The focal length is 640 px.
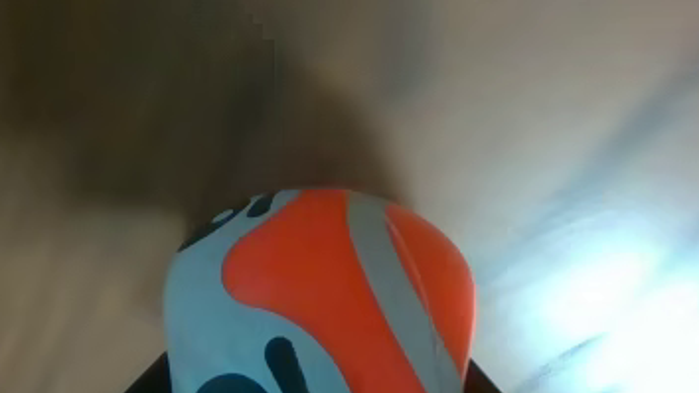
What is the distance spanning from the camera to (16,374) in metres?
0.14

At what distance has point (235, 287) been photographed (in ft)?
0.25

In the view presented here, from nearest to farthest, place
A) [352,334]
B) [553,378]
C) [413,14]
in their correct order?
[352,334] < [413,14] < [553,378]

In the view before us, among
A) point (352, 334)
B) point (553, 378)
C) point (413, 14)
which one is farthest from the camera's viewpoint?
point (553, 378)

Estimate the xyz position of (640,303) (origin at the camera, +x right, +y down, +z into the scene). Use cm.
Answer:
(5.6, 2.0, 12.7)

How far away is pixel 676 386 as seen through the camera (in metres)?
0.13

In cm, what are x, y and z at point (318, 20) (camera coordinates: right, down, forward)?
(-0.6, -3.1, 11.2)

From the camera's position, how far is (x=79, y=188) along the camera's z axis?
12.3 cm

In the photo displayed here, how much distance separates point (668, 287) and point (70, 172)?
0.12 metres

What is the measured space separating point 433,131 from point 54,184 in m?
0.07

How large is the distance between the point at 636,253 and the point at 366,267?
7.1 cm

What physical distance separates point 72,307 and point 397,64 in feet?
0.27

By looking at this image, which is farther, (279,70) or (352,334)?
(279,70)

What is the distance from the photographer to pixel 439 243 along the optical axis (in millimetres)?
87

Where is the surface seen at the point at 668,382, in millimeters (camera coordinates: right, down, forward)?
(63, 37, 132)

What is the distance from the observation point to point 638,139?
117mm

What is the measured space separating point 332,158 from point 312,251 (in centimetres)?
4.5

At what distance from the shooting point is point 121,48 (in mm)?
114

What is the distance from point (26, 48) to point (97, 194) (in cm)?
3.0

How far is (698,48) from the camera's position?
0.11 m

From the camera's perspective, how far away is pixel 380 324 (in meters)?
0.07
